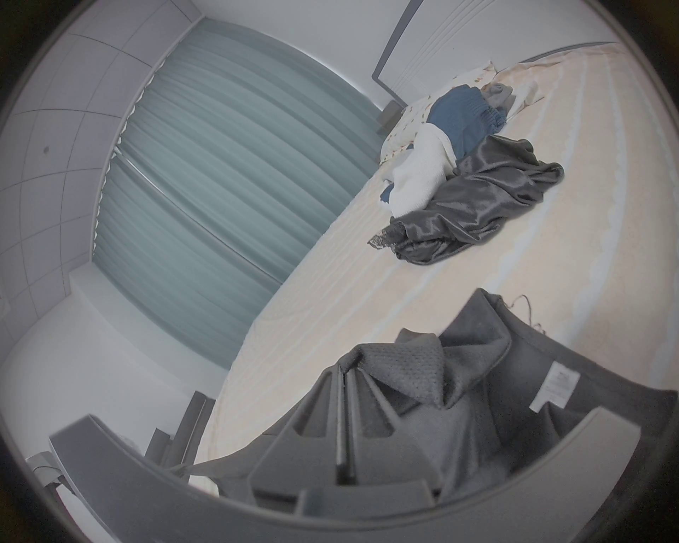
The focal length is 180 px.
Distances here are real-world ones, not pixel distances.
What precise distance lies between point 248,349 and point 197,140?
1723mm

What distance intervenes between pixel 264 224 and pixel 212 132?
0.95 metres

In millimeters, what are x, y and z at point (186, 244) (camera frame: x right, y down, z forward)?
(-1464, -263, 1438)

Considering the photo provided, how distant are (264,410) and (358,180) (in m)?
1.56

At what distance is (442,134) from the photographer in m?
0.22

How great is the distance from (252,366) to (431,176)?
0.81 meters

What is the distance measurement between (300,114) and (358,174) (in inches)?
27.17

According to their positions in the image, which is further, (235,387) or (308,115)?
(308,115)

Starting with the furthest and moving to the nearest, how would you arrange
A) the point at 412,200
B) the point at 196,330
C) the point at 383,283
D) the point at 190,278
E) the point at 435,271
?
the point at 196,330 > the point at 190,278 > the point at 383,283 > the point at 412,200 > the point at 435,271

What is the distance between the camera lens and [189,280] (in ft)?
5.16

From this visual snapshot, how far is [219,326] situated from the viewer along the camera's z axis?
1809 mm

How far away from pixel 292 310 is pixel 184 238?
157.7 centimetres

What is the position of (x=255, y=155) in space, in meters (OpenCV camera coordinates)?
(-0.680, -0.942, 1.253)

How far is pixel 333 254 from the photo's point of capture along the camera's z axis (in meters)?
0.66

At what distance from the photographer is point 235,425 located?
0.40 meters

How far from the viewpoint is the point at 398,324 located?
0.684 feet

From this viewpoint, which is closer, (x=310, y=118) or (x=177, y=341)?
(x=310, y=118)

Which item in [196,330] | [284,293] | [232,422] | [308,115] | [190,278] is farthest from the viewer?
[196,330]

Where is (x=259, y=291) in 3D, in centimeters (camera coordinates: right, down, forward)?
(-76.8, 18.9, 168.7)

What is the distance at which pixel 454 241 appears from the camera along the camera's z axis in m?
0.20

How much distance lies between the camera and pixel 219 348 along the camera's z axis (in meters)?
1.93

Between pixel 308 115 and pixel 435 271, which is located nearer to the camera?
pixel 435 271

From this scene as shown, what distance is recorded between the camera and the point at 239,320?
5.915 ft
